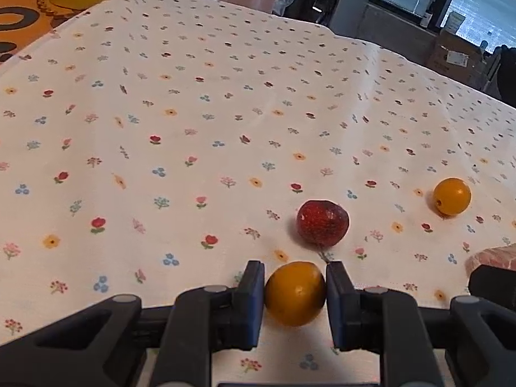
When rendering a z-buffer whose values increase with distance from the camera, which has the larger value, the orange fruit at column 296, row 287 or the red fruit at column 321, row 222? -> The red fruit.
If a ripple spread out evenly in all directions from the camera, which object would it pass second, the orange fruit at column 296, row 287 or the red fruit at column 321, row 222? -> The red fruit.
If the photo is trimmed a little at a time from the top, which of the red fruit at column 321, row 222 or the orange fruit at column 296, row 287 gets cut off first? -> The red fruit.
